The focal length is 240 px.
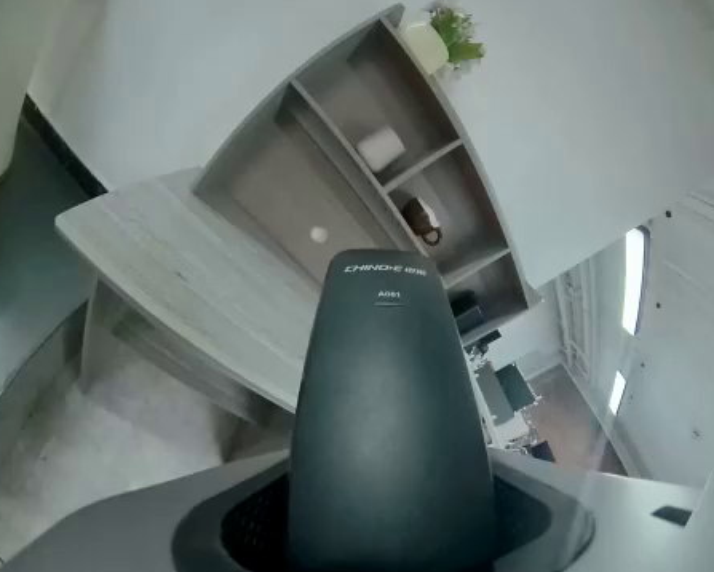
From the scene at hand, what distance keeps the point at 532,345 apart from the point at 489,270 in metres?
4.226

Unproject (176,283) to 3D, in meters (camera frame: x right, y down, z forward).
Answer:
(-0.310, -0.014, 0.375)

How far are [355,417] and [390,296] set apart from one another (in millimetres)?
51

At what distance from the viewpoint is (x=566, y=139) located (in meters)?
0.549

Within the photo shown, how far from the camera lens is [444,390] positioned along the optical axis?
0.073 meters

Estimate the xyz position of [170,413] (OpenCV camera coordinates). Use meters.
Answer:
(-0.770, 0.471, 0.768)

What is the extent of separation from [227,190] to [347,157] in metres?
0.347

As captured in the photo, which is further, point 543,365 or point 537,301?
point 543,365

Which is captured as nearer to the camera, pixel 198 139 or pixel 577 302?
pixel 198 139

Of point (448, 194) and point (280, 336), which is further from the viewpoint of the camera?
point (448, 194)

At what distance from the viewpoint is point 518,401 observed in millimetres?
2079

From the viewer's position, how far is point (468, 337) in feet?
2.527

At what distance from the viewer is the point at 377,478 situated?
0.056 metres

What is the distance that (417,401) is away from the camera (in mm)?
71

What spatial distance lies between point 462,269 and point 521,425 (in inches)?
91.54

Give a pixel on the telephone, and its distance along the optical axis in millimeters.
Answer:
(388, 416), 69 millimeters

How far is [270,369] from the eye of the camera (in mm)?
435

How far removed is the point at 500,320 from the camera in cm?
72.9
